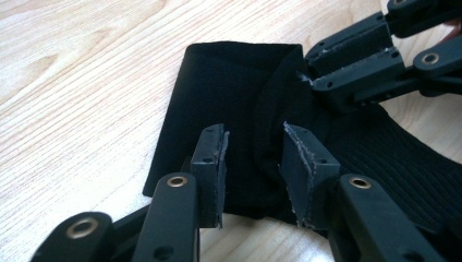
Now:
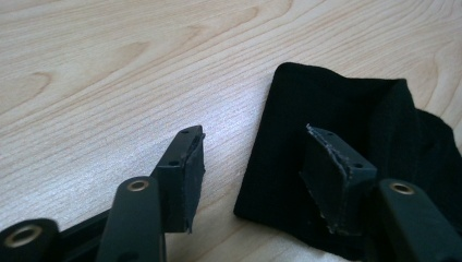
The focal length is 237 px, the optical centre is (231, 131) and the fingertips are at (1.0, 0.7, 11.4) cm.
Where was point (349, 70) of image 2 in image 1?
[259, 38]
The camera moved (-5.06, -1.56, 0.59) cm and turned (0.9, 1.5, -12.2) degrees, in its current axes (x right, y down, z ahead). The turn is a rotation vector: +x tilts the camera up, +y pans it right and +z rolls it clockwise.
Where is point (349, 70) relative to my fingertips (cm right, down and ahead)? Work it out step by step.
In image 1: (259, 38)
Lens distortion: small
Corrected for the turn = (259, 38) rotated by (-0.9, -1.5, 12.2) degrees = (271, 50)
Parallax in x = 271 - 349 = -78 px
Pixels from centre = 271 - 231 = 40 px
Depth = (focal length * move right - pixels from centre * move ahead) / parallax = (237 * (-5.06) - 40 * 0.59) / (-78) = (-1199.22 - 23.6) / (-78) = -1222.82 / (-78) = 15.7 cm
Right of the camera = (x - centre x) * depth / focal length = (349 - 231) * 15.7 / 237 = 7.8 cm
Down from the camera = (y - centre y) * depth / focal length = (70 - 131) * 15.7 / 237 = -4.0 cm
From the fingertips = (right, down, depth) - fingertips = (7.8, -4.0, 15.7) - (1.0, 0.7, 11.4) = (6.8, -4.7, 4.3) cm
Would the fingertips close on that exact spot? no
